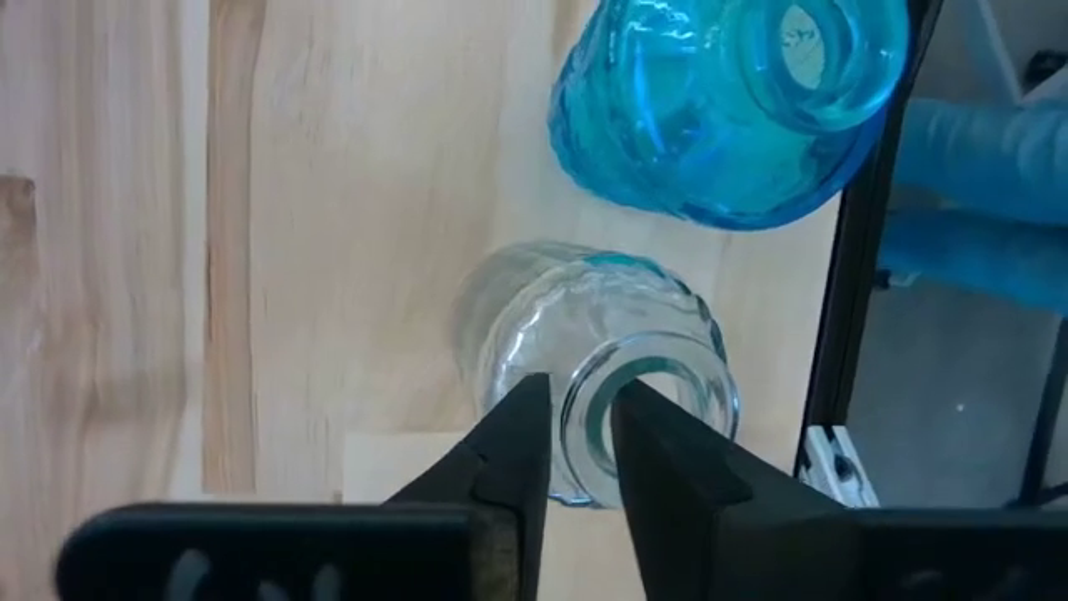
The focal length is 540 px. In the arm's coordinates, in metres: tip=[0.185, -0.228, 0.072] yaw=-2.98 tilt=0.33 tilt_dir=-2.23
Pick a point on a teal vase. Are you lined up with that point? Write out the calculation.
Teal vase: at (728, 102)
Spot straight below the gripper: (587, 399)
Gap right in the image ≈ 0.028 m
Gap up in the image ≈ 0.059 m
Image right, in the arm's axes = (cos(yaw), sin(yaw)) = (cos(-2.98), sin(-2.98)) = (-0.987, -0.161)
Image up, in the arm's axes = (-sin(yaw), cos(yaw)) = (0.161, -0.987)
Move = gap right * image right + gap up * image up = 0.028 * (-0.987, -0.161) + 0.059 * (0.161, -0.987) = (-0.018, -0.063) m
Target = tip + move = (0.185, -0.228) + (-0.018, -0.063) = (0.167, -0.291) m
Distance to move = sqrt((-0.018)^2 + (-0.063)^2) = 0.066 m
Lined up (within 0.02 m)? 0.066 >= 0.02, so no
